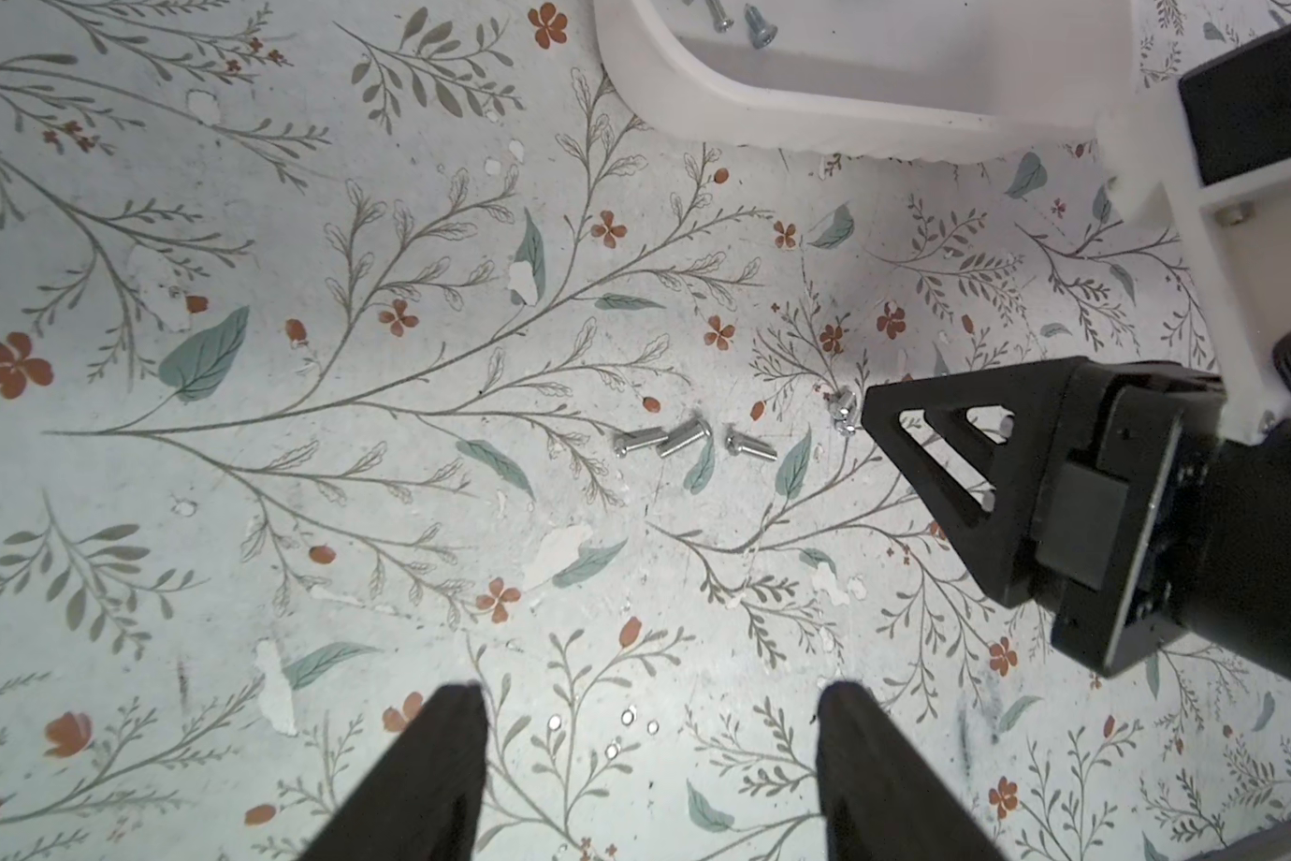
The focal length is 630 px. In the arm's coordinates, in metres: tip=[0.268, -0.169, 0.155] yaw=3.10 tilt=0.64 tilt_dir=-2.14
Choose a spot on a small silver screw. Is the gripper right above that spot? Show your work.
Small silver screw: pixel (763, 31)
Where the gripper would land: (519, 536)
Offset right in the image ~ 0.101 m
Offset up in the image ~ 0.199 m
Image right, in the arm's axes = (cos(yaw), sin(yaw)) = (cos(3.10), sin(3.10)) = (-0.999, 0.042)
Image up, in the arm's axes = (-sin(yaw), cos(yaw)) = (-0.042, -0.999)
Move = offset right * image right + offset up * image up = 0.101 * (-0.999, 0.042) + 0.199 * (-0.042, -0.999) = (-0.109, -0.195) m
Goal = tip + move = (0.268, -0.169) + (-0.109, -0.195) = (0.159, -0.364) m
Distance to move = sqrt((-0.109)**2 + (-0.195)**2) = 0.223 m
Lined up (within 0.02 m)? 0.223 >= 0.02, so no
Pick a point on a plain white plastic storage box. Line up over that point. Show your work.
Plain white plastic storage box: pixel (957, 66)
Where the gripper would land: (519, 536)
Offset right in the image ~ 0.210 m
Offset up in the image ~ 0.204 m
Image right, in the arm's axes = (cos(yaw), sin(yaw)) = (cos(3.10), sin(3.10)) = (-0.999, 0.042)
Image up, in the arm's axes = (-sin(yaw), cos(yaw)) = (-0.042, -0.999)
Move = offset right * image right + offset up * image up = 0.210 * (-0.999, 0.042) + 0.204 * (-0.042, -0.999) = (-0.218, -0.195) m
Goal = tip + move = (0.268, -0.169) + (-0.218, -0.195) = (0.050, -0.364) m
Distance to move = sqrt((-0.218)**2 + (-0.195)**2) = 0.292 m
Lined up before moving (within 0.02 m)? 0.292 >= 0.02, so no
